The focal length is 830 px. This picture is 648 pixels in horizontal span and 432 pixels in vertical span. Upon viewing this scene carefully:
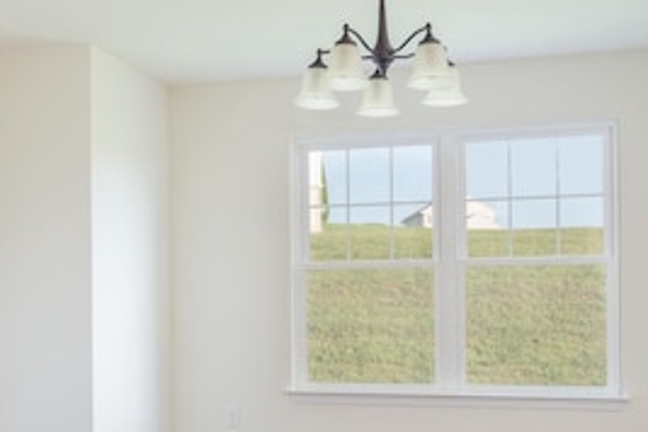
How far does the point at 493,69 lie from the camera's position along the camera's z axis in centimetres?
485

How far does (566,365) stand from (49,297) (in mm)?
2881

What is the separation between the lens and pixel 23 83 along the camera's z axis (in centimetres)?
459

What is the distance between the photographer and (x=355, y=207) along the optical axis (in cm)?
511

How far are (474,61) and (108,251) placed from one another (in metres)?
2.30

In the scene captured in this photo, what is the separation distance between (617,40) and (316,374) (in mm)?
2527

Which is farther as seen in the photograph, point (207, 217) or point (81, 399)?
point (207, 217)

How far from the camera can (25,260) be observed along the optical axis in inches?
176

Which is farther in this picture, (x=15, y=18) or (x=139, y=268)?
(x=139, y=268)

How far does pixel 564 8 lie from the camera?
396 centimetres

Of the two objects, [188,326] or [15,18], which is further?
[188,326]

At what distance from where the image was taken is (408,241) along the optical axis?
4.99m

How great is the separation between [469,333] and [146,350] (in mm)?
1915

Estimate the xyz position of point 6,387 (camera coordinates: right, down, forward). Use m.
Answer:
(-1.72, 0.93, 4.44)

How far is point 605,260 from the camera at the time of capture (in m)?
4.65

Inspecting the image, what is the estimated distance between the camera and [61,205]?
4.45 m

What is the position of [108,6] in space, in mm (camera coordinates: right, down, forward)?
(-982, -938, 3937)

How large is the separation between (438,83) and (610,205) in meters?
2.15

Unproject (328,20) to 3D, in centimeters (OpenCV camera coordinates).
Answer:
(2, -91, 410)

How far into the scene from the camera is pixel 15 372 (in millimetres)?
4429

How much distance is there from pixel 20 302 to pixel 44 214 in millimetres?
490
